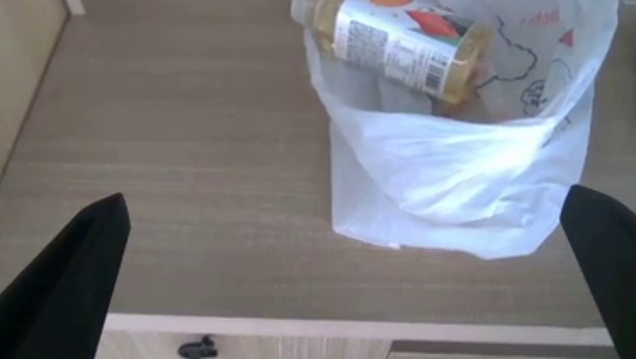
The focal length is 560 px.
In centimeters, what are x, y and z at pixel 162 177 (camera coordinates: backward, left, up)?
(-43.8, 12.2, 0.0)

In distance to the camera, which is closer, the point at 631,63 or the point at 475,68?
the point at 475,68

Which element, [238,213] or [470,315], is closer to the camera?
[470,315]

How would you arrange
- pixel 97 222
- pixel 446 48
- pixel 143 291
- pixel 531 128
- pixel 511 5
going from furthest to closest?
1. pixel 511 5
2. pixel 446 48
3. pixel 143 291
4. pixel 531 128
5. pixel 97 222

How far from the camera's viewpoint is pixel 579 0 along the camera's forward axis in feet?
1.452

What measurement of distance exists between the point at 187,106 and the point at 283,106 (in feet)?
0.266

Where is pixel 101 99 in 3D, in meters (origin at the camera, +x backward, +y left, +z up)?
(-0.489, 0.188, 0.068)

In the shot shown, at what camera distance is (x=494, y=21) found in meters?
0.539

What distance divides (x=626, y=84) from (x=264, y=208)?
34.8 centimetres

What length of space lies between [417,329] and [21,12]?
401 millimetres

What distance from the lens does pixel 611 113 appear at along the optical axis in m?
0.506

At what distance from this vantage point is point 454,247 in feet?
1.132

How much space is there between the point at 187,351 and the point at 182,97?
0.217 metres

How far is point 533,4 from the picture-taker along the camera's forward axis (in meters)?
0.521

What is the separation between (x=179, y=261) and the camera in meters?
0.392

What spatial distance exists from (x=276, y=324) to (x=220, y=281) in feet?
0.160

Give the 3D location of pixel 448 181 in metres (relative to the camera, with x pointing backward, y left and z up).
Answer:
(-0.334, -0.073, -0.002)

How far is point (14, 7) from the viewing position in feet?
1.509

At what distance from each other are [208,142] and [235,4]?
18.4cm

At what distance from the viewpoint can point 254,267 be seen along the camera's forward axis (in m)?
0.392

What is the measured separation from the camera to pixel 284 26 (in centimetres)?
56.1

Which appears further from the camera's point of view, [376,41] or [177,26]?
[177,26]

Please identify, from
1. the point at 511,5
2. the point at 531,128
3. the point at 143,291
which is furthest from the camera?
the point at 511,5
